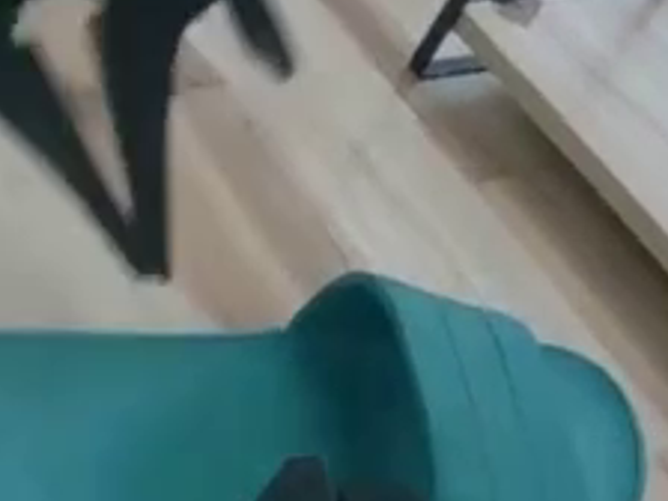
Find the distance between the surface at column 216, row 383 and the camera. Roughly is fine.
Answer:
31 centimeters
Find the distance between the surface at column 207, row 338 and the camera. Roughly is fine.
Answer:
32 centimeters
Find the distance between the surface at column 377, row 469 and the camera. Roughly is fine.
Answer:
29 centimeters
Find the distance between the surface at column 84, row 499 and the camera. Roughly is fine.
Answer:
26 centimeters
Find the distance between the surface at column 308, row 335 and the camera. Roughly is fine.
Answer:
33 centimeters
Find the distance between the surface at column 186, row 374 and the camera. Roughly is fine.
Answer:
31 centimeters
